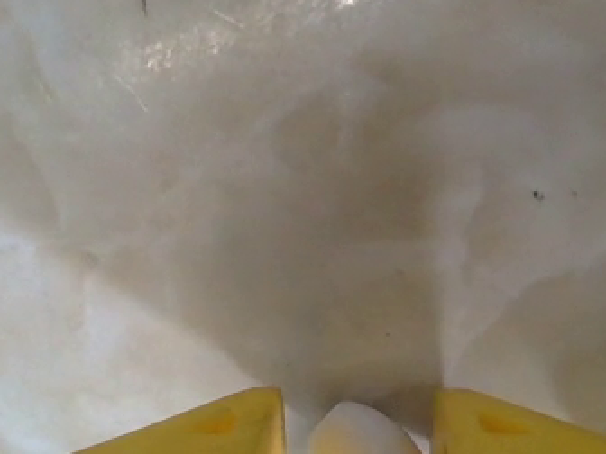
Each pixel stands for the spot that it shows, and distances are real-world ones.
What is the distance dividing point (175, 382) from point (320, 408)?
0.022 metres

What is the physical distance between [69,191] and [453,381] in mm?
56

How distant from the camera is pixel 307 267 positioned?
90 millimetres

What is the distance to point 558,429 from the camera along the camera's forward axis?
7.7cm

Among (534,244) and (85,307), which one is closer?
(534,244)

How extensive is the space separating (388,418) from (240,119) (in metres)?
0.045

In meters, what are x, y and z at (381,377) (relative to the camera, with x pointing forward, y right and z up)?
(0.095, 0.010, -0.019)

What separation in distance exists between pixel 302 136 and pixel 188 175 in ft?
0.054

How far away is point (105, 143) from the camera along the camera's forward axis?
0.091m

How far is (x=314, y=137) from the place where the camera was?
81 mm

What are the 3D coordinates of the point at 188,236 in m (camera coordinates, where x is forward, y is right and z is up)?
(0.094, -0.015, -0.001)

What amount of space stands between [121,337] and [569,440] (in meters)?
0.063

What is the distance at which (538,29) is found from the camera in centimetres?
6.7

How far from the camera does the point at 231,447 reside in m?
0.076

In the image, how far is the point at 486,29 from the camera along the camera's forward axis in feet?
0.226

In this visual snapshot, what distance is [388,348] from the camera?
0.302 feet

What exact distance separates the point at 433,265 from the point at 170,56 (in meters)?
0.039

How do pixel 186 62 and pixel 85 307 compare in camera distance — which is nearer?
pixel 186 62

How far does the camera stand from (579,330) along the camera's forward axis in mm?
82

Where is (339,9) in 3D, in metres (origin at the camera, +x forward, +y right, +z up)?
(0.073, 0.004, 0.023)
